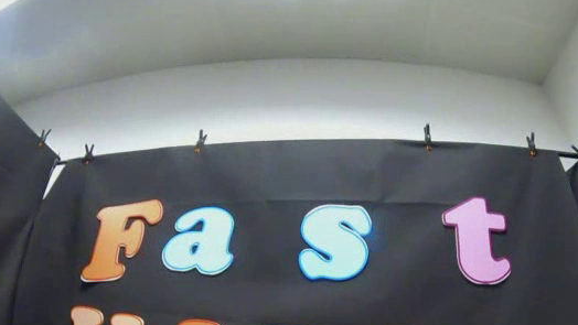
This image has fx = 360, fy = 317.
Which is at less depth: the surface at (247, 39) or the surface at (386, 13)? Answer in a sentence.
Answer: Between the surface at (386, 13) and the surface at (247, 39), the nearer to the camera turns out to be the surface at (386, 13).
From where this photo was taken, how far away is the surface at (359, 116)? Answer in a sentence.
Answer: From where the picture was taken, the surface at (359, 116) is about 2.00m away.
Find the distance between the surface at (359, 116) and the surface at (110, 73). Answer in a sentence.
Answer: Taking depth into account, the surface at (359, 116) and the surface at (110, 73) are 2.06m apart.
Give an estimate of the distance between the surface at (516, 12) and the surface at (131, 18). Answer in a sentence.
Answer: The surface at (131, 18) lies at a distance from the surface at (516, 12) of about 2.48m.
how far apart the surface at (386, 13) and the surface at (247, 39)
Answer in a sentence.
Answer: Taking depth into account, the surface at (386, 13) and the surface at (247, 39) are 0.93m apart.
